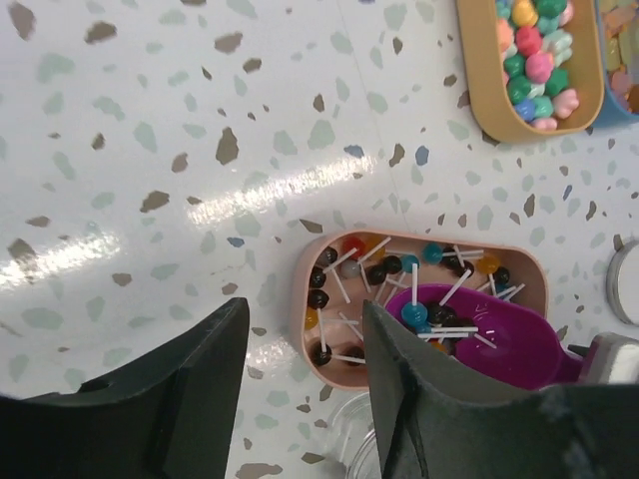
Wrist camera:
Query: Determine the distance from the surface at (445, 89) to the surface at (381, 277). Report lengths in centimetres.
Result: 16.3 cm.
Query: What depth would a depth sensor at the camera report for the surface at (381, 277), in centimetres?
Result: 27.7 cm.
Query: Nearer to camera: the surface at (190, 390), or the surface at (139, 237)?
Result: The surface at (190, 390).
